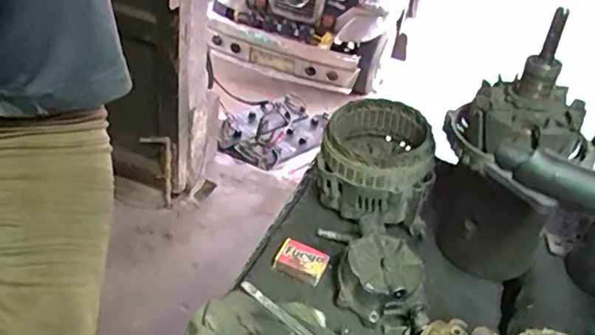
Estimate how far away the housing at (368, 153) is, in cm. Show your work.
Opposite edges: (384, 99), (384, 223)
Actual size ≈ 15.2 cm
Apparent size = 223 - 99 = 124 px
Focal length ≈ 550 px
Distance = focal length × actual size / apparent size = 550 × 15.2 / 124 = 67.4 cm
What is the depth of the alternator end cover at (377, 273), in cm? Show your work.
Opposite edges: (374, 229), (374, 327)
Actual size ≈ 10.0 cm
Apparent size = 327 - 229 = 98 px
Distance = focal length × actual size / apparent size = 550 × 10.0 / 98 = 56.1 cm
